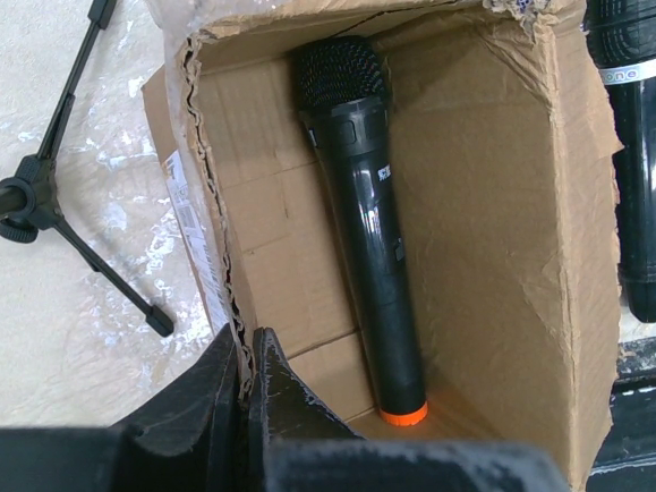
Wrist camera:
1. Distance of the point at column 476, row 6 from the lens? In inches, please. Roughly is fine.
Roughly 8 in from the viewpoint.
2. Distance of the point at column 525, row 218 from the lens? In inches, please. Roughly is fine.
Roughly 9 in from the viewpoint.
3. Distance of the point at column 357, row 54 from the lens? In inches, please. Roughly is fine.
Roughly 10 in from the viewpoint.
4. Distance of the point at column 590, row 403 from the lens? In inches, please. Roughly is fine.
Roughly 10 in from the viewpoint.
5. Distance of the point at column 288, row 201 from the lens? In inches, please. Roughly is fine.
Roughly 12 in from the viewpoint.
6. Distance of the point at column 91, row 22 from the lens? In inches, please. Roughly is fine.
Roughly 11 in from the viewpoint.
